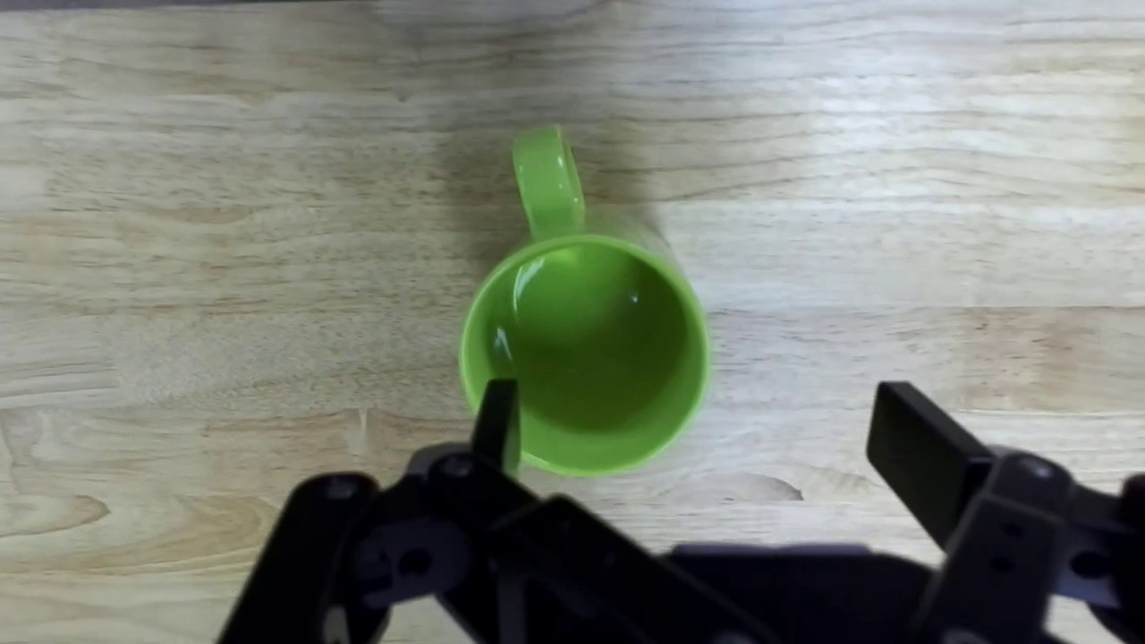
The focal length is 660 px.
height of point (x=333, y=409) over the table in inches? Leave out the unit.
0.0
